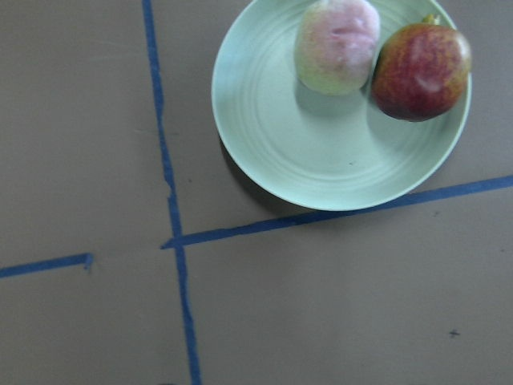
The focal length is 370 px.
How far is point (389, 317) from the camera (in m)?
0.34
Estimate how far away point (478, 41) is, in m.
0.35
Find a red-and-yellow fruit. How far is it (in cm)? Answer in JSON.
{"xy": [422, 71], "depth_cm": 28.1}
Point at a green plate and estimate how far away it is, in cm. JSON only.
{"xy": [280, 135], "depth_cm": 35.8}
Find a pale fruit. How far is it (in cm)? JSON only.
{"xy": [337, 43], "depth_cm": 29.4}
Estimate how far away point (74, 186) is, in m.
0.38
